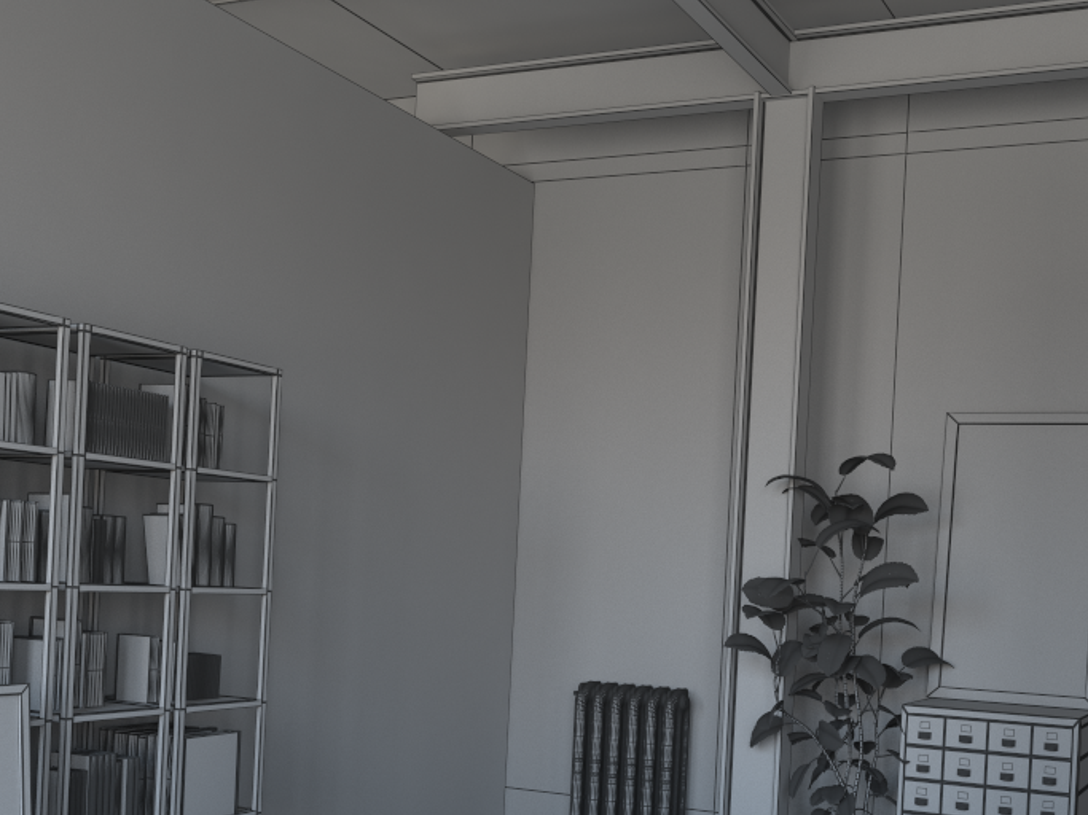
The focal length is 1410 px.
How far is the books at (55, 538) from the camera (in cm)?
471.4
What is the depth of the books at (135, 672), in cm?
509.7
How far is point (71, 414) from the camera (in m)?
4.602
